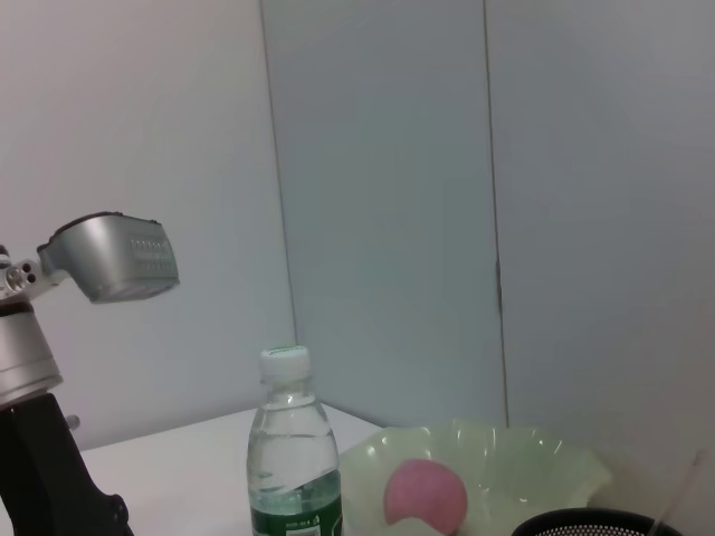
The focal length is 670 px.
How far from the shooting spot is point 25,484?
389 mm

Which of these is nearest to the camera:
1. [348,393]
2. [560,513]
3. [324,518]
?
[560,513]

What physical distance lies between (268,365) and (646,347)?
0.29 m

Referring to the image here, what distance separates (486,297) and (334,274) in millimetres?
268

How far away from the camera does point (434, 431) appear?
0.63 m

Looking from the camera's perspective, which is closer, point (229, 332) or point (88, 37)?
point (88, 37)

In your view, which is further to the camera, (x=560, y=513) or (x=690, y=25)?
(x=690, y=25)

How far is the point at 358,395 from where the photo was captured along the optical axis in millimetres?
857

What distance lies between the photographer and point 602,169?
529 millimetres

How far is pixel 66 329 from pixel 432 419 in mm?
445

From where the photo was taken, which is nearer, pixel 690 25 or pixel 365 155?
pixel 690 25

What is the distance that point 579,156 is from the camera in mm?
545

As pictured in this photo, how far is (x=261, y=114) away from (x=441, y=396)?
0.47 m

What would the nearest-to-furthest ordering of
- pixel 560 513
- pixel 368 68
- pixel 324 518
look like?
1. pixel 560 513
2. pixel 324 518
3. pixel 368 68

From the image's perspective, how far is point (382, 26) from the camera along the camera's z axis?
72.7cm

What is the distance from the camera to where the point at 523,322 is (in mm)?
615

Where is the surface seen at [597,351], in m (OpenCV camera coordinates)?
(0.189, 0.066, 0.553)

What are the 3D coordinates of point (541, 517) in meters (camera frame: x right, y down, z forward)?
(0.090, 0.126, 0.347)

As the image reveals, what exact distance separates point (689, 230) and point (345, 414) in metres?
0.51

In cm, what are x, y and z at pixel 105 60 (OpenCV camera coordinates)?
(-31.0, -25.0, 81.8)

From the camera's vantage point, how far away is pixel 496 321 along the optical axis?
64.2cm

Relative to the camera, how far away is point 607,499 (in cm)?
56.0

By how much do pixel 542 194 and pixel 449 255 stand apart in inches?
5.25
